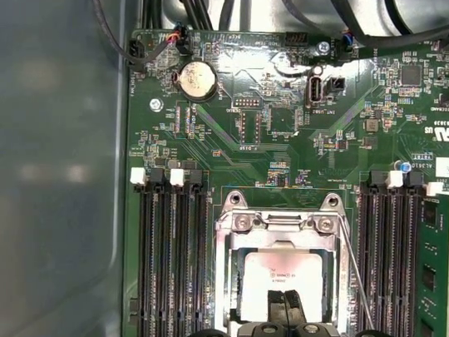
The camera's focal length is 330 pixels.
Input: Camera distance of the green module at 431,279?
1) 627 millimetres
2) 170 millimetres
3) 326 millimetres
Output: 2) 170 millimetres
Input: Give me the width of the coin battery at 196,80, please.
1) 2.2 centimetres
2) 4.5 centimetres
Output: 1) 2.2 centimetres
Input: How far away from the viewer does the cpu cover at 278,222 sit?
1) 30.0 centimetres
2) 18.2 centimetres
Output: 2) 18.2 centimetres
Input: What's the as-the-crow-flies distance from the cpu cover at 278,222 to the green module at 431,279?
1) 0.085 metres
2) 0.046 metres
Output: 1) 0.085 metres
